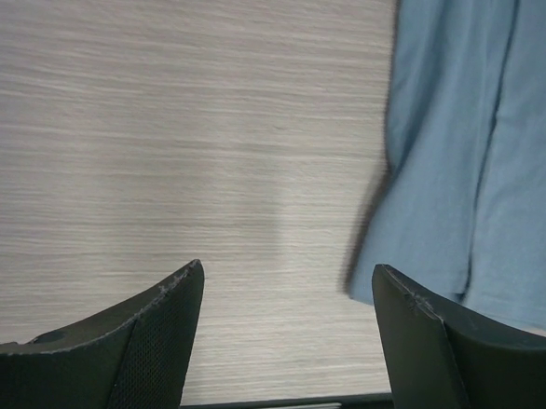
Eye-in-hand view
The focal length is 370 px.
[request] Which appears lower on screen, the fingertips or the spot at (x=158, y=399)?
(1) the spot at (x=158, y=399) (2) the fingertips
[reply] 1
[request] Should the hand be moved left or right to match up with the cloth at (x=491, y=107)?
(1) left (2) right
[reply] 2
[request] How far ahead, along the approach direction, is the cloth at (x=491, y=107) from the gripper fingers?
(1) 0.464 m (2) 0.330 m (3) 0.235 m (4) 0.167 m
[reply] 3
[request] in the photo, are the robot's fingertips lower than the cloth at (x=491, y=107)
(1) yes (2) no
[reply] 1
